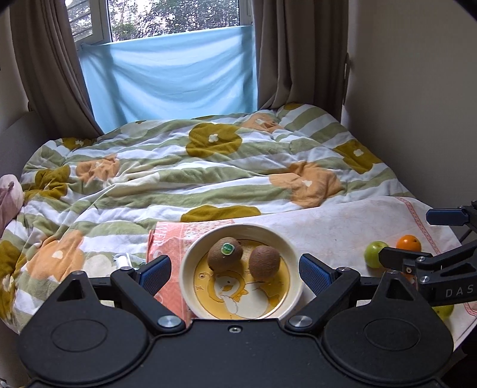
Q1. Measure the width of the stickered kiwi at pixel (226, 252) from the image. In cm, please.
A1. 6.4

